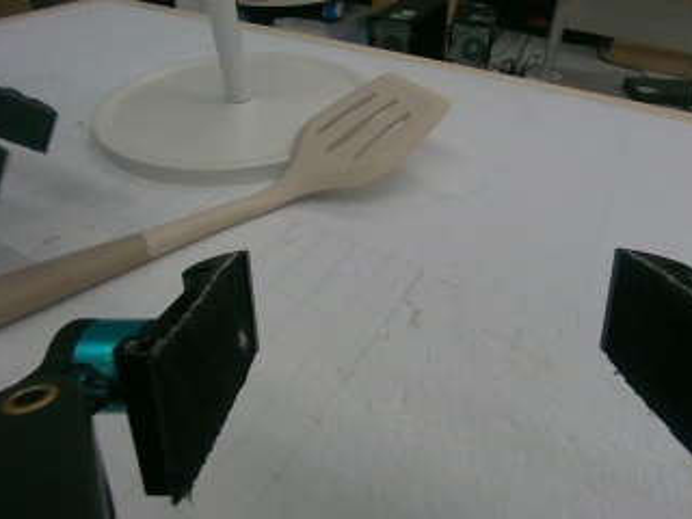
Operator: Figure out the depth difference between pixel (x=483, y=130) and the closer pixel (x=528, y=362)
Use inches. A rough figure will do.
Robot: 6 inches
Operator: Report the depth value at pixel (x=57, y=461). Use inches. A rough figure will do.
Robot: 2 inches
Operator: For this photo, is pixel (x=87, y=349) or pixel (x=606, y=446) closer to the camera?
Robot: Pixel (x=87, y=349)
